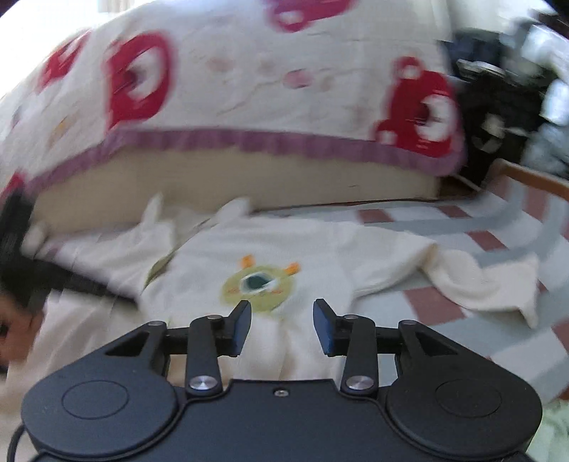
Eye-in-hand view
Kindly provide the distance between the spot at pixel (420, 279) and the spot at pixel (267, 279).
A. 28.6 inches
B. 14.6 inches
C. 56.0 inches
D. 7.4 inches
Answer: D.
Kindly provide the distance between the spot at pixel (267, 108) and the spot at pixel (344, 111).
A. 2.6 inches
B. 3.8 inches
C. 8.2 inches
D. 5.6 inches
Answer: D.
Kindly provide the distance between the spot at pixel (375, 307) and the spot at pixel (369, 145).
A. 8.3 inches
B. 31.2 inches
C. 20.1 inches
D. 12.9 inches
Answer: D.
Estimate how far from the lens the spot at pixel (500, 248) is.
A. 12.9 inches
B. 6.5 inches
C. 9.2 inches
D. 18.1 inches
Answer: A.
